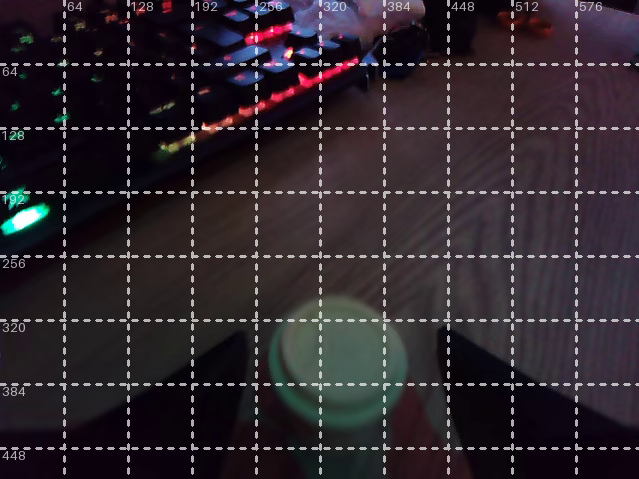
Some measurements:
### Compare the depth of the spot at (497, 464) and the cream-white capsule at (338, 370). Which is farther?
the cream-white capsule at (338, 370)

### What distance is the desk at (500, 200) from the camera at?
23.2 centimeters

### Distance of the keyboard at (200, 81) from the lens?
22.1 centimeters

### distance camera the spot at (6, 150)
16.7 centimeters

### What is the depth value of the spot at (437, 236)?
20.8 centimeters

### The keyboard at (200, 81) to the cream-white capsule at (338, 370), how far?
16.8 centimeters

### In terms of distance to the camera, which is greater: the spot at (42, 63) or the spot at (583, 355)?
the spot at (42, 63)

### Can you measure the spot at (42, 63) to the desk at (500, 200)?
23.0 centimeters

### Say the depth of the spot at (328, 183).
23.1 centimeters

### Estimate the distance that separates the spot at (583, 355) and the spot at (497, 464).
9.9 centimeters

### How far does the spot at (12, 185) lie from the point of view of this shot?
15.8 centimeters

